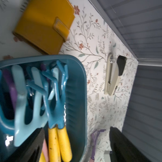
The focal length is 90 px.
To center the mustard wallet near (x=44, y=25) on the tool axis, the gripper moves five centimetres to the left and ten centimetres up.
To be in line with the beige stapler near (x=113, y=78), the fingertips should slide fourteen centimetres to the right.
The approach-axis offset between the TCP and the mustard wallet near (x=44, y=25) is eleven centimetres.
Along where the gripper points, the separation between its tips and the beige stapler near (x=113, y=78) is twenty-five centimetres.
